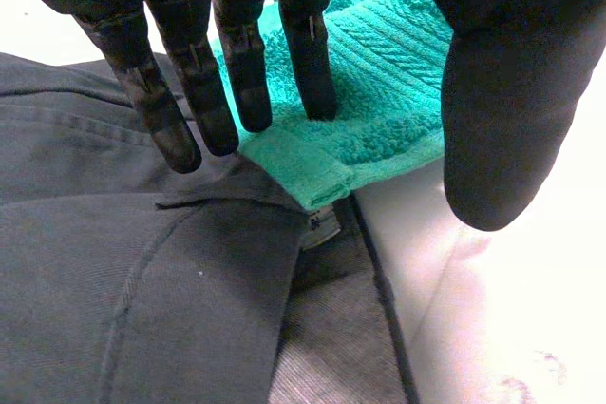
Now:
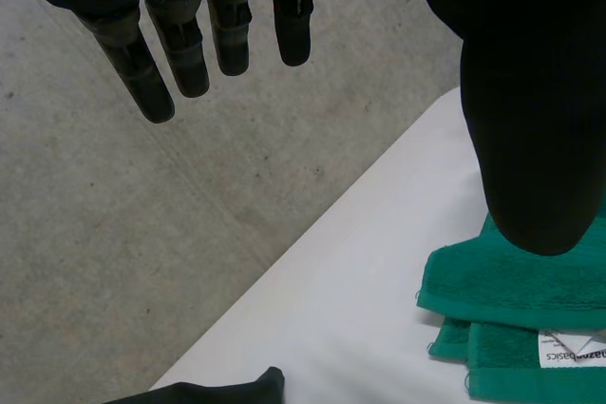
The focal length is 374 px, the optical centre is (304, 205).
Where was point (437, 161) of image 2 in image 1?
out of view
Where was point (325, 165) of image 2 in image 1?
out of view
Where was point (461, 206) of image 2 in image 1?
out of view
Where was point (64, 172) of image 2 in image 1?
out of view
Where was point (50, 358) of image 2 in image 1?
out of view
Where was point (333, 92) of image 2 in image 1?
out of view
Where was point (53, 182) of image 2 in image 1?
out of view
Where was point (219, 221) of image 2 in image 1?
out of view
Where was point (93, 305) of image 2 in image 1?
out of view
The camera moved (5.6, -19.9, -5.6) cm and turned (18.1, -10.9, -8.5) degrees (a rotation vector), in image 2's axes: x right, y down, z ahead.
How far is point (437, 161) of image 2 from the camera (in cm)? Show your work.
In image 1: out of view, so can't triangulate
Depth by eye ≈ 62.3 cm
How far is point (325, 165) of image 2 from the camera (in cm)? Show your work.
In image 1: out of view, so can't triangulate
Depth by eye ≈ 80.6 cm
